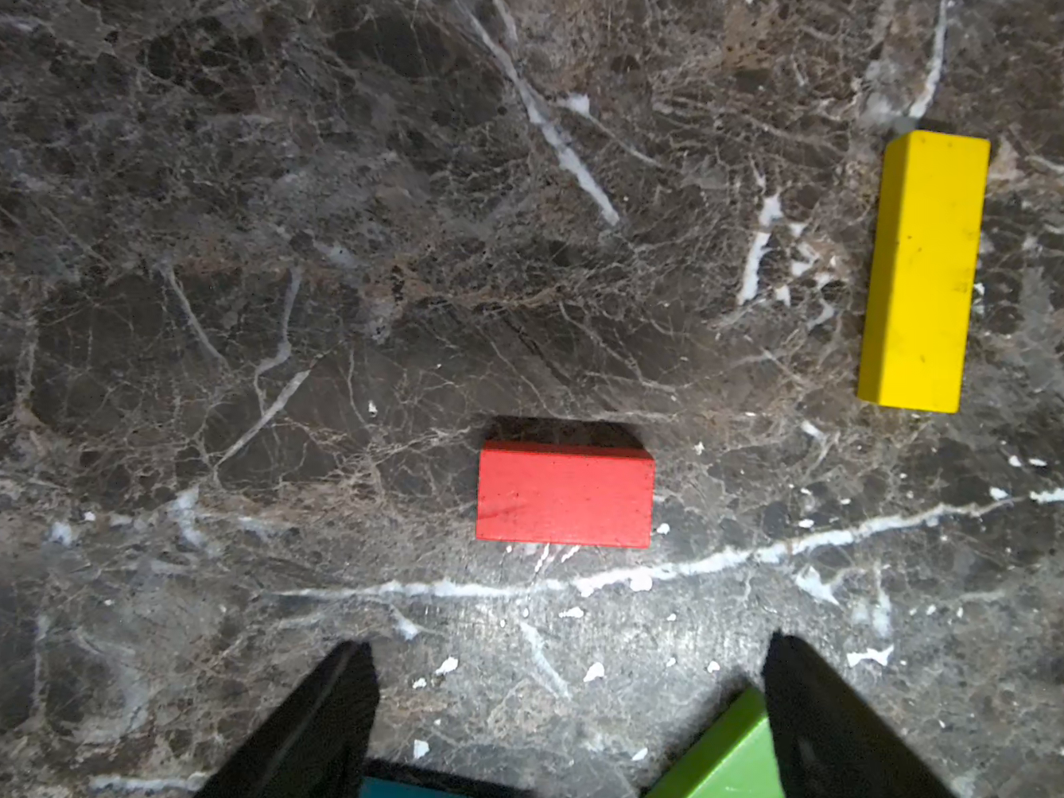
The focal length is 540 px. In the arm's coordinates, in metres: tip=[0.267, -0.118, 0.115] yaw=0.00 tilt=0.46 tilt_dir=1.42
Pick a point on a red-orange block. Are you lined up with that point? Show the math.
Red-orange block: at (565, 493)
Going straight down, the gripper lands at: (542, 515)
Offset right in the image ≈ 0.008 m
Offset up in the image ≈ 0.007 m
Image right, in the arm's axes = (cos(yaw), sin(yaw)) = (cos(0.00), sin(0.00)) = (1.000, 0.000)
Image up, in the arm's axes = (-sin(yaw), cos(yaw)) = (0.000, 1.000)
Move = offset right * image right + offset up * image up = 0.008 * (1.000, 0.000) + 0.007 * (0.000, 1.000) = (0.008, 0.007) m
Goal = tip + move = (0.267, -0.118) + (0.008, 0.007) = (0.275, -0.111) m
Distance to move = sqrt(0.008^2 + 0.007^2) = 0.011 m
Lined up (within 0.02 m)? 0.011 < 0.02, so yes
